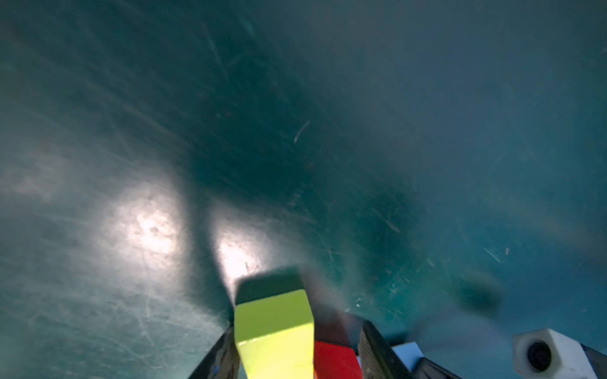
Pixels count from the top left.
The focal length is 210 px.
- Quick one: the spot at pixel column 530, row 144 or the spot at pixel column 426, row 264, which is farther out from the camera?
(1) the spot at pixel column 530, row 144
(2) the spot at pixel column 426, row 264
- (2)
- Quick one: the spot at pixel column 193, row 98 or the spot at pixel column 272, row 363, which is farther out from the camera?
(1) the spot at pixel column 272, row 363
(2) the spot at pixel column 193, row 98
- (1)
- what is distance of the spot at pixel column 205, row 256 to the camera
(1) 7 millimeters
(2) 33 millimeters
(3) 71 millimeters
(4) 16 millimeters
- (3)
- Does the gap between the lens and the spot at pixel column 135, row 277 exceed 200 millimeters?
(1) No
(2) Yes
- (1)
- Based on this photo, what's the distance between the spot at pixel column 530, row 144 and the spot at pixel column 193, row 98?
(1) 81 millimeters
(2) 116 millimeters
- (2)
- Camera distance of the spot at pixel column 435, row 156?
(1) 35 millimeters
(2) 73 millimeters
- (2)
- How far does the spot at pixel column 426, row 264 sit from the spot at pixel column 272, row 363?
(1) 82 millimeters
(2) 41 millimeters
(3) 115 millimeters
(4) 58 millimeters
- (1)
